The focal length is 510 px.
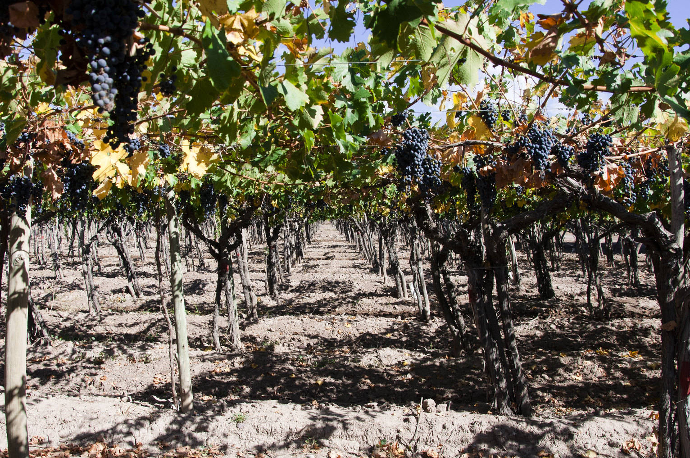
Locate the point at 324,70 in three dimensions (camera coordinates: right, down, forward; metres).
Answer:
(-0.12, -0.95, 3.11)

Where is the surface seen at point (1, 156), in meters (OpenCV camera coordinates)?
(-2.21, -0.47, 3.24)

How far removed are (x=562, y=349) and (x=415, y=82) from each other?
8.78 metres

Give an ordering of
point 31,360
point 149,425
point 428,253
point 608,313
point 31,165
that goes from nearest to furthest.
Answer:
1. point 31,165
2. point 149,425
3. point 31,360
4. point 608,313
5. point 428,253

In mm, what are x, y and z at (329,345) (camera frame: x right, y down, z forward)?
(-344, 2650, 11429)

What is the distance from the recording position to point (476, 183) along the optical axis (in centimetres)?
699

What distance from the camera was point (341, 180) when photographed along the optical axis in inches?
179

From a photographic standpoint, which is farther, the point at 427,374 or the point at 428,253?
the point at 428,253

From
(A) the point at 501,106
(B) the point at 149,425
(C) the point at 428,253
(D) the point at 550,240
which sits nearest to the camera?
(A) the point at 501,106

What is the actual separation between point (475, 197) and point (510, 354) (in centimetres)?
281

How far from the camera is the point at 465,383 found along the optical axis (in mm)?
8550

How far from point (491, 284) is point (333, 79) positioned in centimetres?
434

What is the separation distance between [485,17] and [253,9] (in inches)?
85.8

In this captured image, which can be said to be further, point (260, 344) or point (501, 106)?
point (260, 344)

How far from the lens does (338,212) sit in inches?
657

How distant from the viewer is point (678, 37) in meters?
2.20

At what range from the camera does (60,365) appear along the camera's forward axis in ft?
33.0

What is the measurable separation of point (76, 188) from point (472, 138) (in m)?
4.37

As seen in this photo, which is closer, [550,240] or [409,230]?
[409,230]

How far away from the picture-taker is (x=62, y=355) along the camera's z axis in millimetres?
10621

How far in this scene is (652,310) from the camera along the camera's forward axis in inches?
502

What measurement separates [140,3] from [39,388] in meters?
9.07

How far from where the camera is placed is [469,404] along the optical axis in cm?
764
